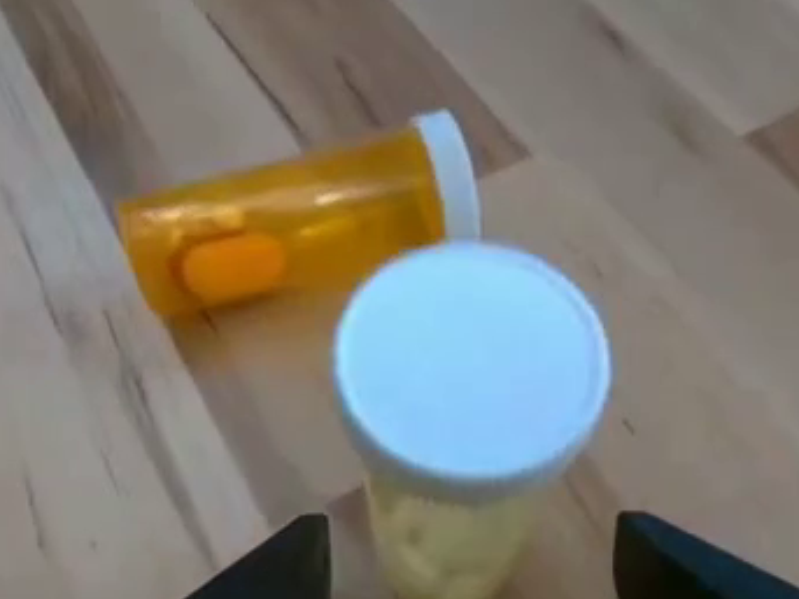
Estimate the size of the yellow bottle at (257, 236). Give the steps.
Physical size ≈ 6.4 cm
Edge pixels: (136, 272), (472, 174)
Size in the image = √((472 - 136)² + (272 - 174)²) = 350 px
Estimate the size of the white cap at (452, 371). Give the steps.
Physical size ≈ 2.6 cm
Edge pixels: (336, 371), (609, 371)
Size in the image = 609 - 336 = 273 px
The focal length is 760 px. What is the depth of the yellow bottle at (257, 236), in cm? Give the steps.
Distance = focal length × physical size / size in the image = 760 × 6.4 / 350 = 13.9 cm
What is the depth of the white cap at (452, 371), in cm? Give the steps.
Distance = focal length × physical size / size in the image = 760 × 2.6 / 273 = 7.2 cm
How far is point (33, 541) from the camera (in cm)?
12.6
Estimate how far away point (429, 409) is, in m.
0.07
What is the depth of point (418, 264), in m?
0.07
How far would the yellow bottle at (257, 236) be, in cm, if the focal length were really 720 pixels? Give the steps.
Distance = focal length × physical size / size in the image = 720 × 6.4 / 350 = 13.2 cm
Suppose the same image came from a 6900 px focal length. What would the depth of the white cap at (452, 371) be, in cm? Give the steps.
Distance = focal length × physical size / size in the image = 6900 × 2.6 / 273 = 65.7 cm
